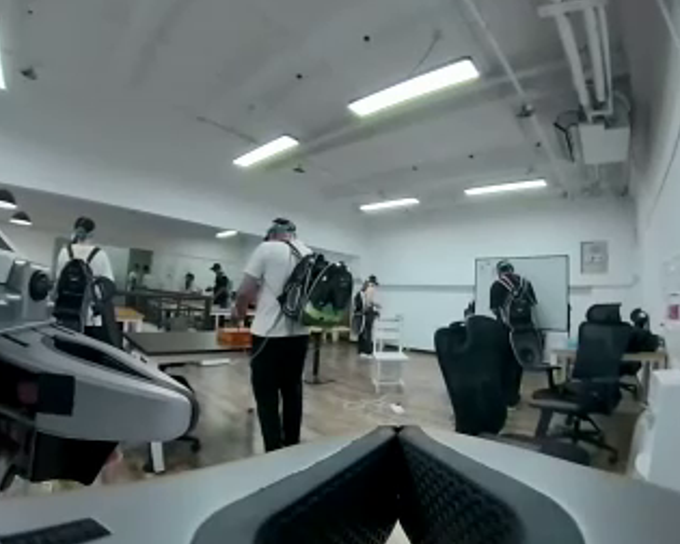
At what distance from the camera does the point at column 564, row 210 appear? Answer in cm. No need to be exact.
423cm

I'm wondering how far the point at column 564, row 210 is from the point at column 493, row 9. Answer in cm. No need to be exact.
339cm

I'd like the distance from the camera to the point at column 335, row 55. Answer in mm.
3025mm

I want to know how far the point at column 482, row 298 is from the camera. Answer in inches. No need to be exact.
144in

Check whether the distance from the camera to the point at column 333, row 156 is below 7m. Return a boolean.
True

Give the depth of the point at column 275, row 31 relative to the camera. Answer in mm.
2821mm

